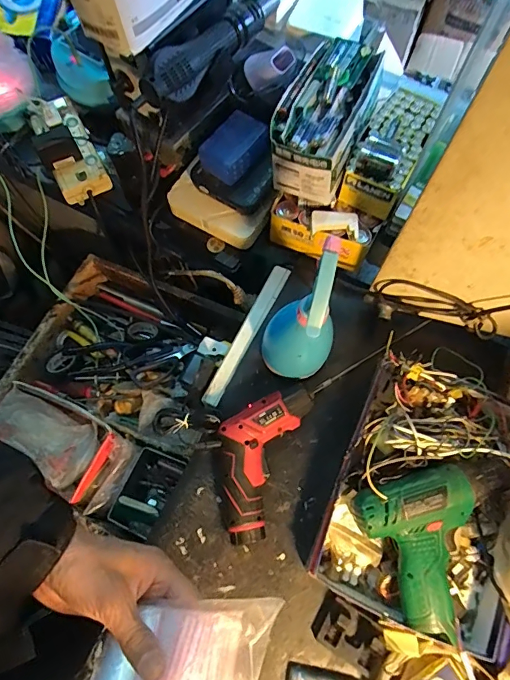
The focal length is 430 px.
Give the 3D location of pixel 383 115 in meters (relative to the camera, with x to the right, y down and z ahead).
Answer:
(0.171, -0.299, 0.574)

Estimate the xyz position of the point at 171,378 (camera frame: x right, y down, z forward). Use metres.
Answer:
(-0.133, 0.061, 0.686)

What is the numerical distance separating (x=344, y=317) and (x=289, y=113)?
0.869 ft

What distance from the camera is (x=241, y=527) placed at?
0.473 metres

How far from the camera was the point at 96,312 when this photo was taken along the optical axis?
2.527 feet

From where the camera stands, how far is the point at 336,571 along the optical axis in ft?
1.566

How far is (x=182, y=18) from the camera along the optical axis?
502mm

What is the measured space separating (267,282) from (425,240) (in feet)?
0.793

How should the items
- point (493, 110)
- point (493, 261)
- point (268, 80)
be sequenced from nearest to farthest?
point (493, 110) < point (493, 261) < point (268, 80)

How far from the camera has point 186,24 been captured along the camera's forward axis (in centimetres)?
51.4

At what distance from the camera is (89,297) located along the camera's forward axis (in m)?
0.800

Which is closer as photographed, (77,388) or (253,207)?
(253,207)

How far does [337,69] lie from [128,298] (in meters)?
0.497

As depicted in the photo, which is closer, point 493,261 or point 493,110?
point 493,110

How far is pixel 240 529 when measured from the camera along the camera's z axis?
1.550 feet

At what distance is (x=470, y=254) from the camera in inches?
16.60

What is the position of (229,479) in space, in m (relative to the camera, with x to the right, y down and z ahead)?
(-0.029, 0.159, 0.490)

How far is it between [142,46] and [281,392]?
0.419 meters

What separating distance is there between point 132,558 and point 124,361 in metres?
0.405

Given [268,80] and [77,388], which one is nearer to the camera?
[268,80]

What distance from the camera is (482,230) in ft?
1.269

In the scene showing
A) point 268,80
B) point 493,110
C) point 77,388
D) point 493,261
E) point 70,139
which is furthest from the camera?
point 77,388

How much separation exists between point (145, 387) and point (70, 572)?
365 mm
